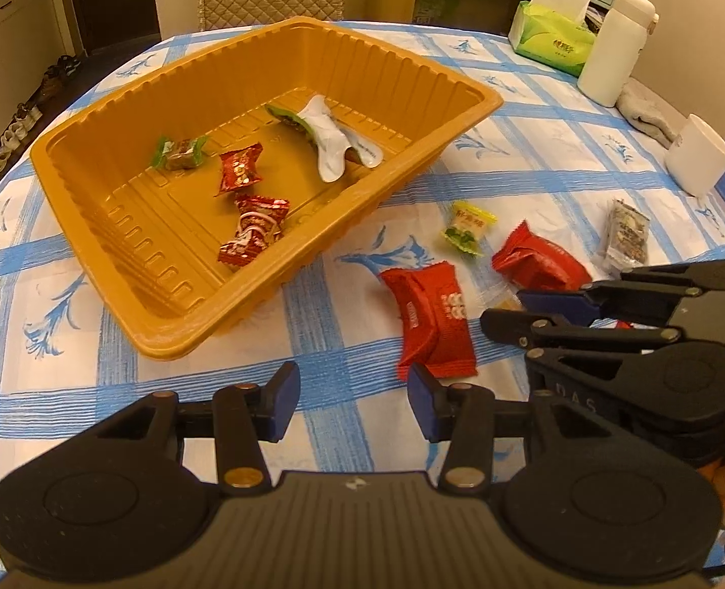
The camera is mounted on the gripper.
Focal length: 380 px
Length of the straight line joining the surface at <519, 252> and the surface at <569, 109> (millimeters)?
roughly 313 mm
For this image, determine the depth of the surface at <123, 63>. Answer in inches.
roughly 70.6 in
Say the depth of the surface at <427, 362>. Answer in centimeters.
roughly 17.9 cm
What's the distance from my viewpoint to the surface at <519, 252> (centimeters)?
roughly 21.1 cm
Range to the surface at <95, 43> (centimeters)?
roughly 186.5 cm
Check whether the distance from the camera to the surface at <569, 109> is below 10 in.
no
